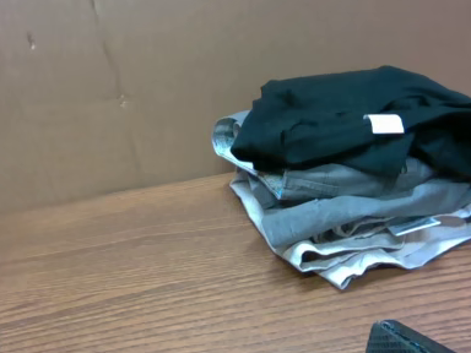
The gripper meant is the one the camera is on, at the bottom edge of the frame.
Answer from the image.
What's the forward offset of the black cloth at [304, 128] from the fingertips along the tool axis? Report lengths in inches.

approximately 11.6 inches

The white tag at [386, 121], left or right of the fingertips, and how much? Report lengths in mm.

right by 183 millimetres

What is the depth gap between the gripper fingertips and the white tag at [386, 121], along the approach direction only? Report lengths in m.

approximately 0.279 metres

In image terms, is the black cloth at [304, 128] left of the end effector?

no

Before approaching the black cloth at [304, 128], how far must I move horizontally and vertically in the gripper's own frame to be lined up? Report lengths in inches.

right by 4.5 inches and down by 1.1 inches

